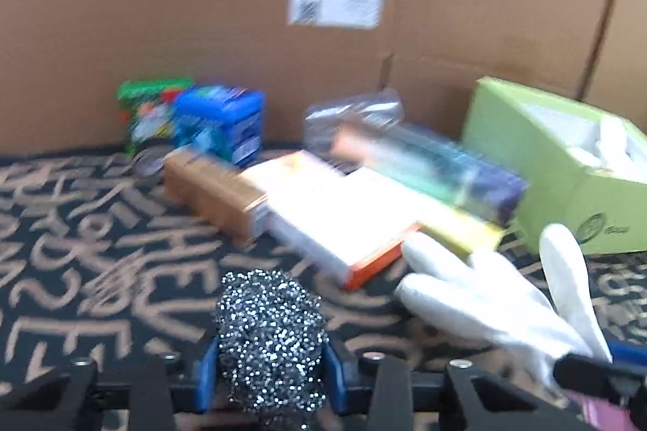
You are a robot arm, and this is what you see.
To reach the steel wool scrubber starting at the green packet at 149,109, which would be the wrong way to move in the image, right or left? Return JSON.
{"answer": "left"}
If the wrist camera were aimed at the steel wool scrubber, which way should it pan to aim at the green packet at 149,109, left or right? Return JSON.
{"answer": "left"}
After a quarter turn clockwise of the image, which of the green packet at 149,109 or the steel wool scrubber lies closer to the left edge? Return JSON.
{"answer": "the steel wool scrubber"}
